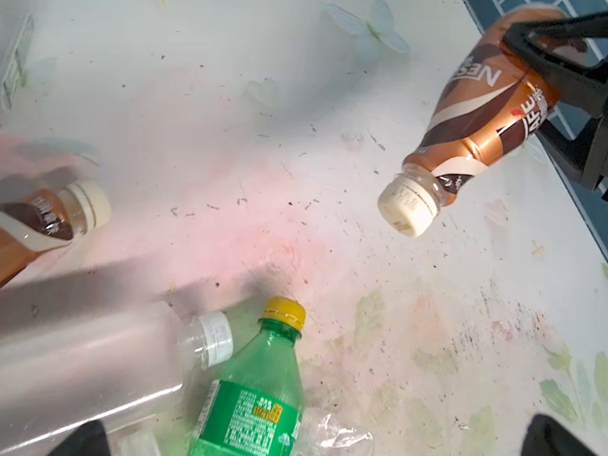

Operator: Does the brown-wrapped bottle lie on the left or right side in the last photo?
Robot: right
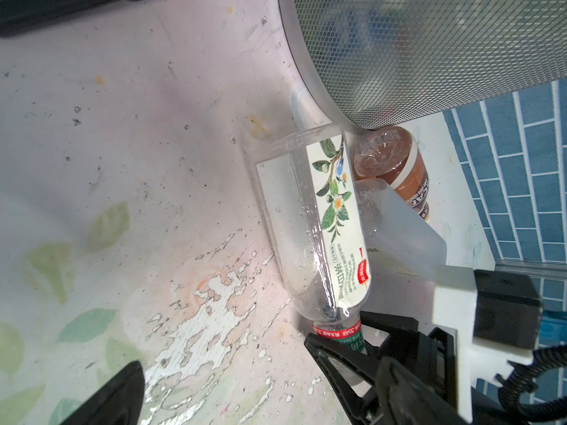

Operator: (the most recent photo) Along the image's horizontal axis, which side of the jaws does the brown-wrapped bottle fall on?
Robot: right
